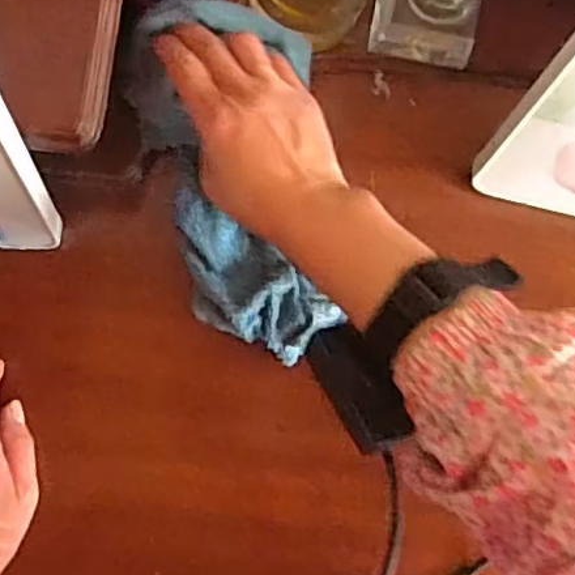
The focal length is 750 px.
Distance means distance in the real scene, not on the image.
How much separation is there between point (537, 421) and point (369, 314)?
90 millimetres

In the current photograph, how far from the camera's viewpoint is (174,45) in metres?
0.42

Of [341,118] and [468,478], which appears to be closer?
[468,478]

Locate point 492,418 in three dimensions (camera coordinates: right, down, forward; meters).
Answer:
(0.085, 0.053, 0.337)

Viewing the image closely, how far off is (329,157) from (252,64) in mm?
70

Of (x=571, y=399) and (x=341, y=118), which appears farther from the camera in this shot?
(x=341, y=118)

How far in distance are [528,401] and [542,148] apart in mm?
190

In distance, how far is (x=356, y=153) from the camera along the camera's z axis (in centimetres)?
54.3

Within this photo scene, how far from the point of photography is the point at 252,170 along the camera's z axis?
40.3 cm

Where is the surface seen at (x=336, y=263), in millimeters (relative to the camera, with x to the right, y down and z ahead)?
(24, -14, 392)

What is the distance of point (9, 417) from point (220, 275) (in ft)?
0.53

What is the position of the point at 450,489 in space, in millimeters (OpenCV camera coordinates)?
(69, 86, 352)

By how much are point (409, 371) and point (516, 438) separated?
0.06 m

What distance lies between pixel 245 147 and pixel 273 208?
0.04 metres

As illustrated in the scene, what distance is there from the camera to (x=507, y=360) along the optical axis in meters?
0.34

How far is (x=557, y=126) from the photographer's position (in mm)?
440

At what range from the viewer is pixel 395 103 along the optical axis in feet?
1.74

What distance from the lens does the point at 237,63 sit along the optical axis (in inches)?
16.59

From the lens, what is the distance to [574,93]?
414 mm

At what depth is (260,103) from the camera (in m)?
0.41
